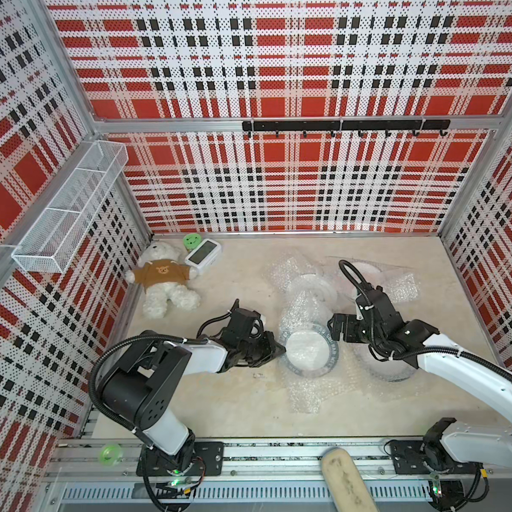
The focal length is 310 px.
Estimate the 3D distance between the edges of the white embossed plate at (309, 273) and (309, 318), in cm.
18.0
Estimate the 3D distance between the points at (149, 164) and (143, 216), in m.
0.236
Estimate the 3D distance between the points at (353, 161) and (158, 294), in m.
0.767
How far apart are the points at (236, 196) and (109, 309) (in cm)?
57.7
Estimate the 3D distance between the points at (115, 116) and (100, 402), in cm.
80.0
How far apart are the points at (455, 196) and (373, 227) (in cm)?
30.7
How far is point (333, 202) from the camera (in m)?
1.192
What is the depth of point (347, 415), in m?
0.822
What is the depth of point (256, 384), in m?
0.872
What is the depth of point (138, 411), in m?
0.449
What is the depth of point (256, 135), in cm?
96.6
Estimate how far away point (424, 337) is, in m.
0.574
